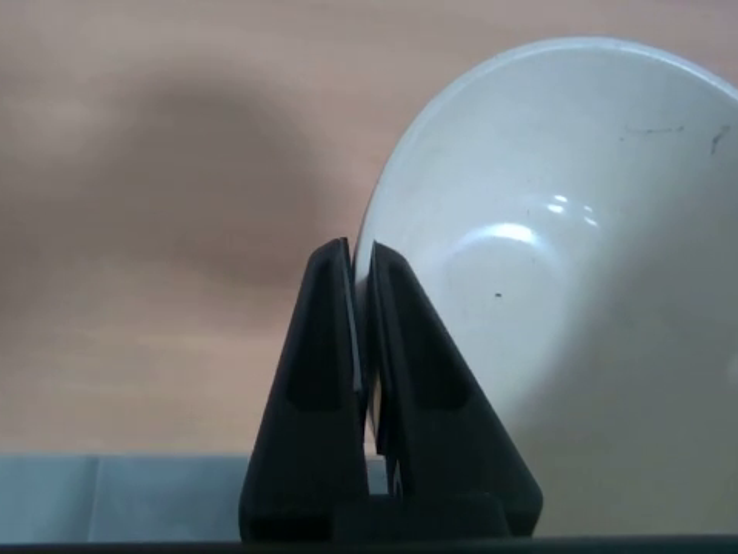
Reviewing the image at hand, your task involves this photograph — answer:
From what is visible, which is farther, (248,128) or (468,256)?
(248,128)

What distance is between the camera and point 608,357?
187 mm

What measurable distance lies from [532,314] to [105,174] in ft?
0.891

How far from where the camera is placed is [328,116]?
0.364 m

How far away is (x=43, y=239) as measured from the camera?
0.951ft

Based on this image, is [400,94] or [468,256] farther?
[400,94]

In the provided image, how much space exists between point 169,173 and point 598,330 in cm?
26.8

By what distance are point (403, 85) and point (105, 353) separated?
0.283 meters

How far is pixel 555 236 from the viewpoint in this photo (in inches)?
7.40

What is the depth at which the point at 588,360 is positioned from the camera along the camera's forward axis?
0.188 m

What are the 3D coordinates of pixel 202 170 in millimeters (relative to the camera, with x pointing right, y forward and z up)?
(-113, 330, 72)

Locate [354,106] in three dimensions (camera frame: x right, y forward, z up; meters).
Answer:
(-0.012, 0.370, 0.124)

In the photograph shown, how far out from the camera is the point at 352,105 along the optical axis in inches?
14.60

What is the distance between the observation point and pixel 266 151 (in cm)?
34.6

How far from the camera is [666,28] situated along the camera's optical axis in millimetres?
489

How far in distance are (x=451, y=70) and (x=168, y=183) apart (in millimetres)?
235

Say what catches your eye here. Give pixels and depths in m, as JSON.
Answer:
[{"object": "deep cream bowl", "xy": [568, 231], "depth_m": 0.188}]
